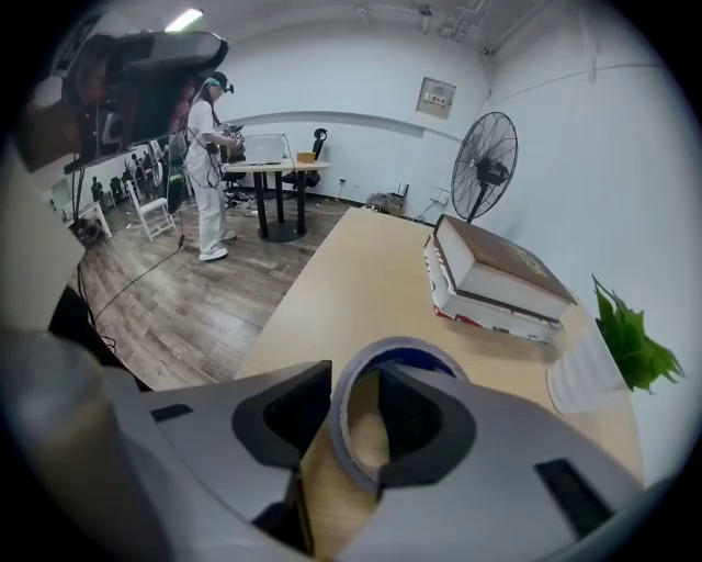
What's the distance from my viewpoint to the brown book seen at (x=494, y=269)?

141 millimeters

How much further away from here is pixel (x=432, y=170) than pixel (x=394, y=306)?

1852 millimeters

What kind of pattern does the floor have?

It has a wood-grain plank pattern.

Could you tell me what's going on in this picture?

A gripper is closing around a roll of tape on a light wooden table with books and a potted plant, while a person in white stands at another table in the background.

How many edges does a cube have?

A cube has 12 edges.

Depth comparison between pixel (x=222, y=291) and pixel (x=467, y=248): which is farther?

Pixel (x=222, y=291)

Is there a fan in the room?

Yes, there is a large black fan near the wall.

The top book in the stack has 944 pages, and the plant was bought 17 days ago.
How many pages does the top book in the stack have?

It has 944 pages.

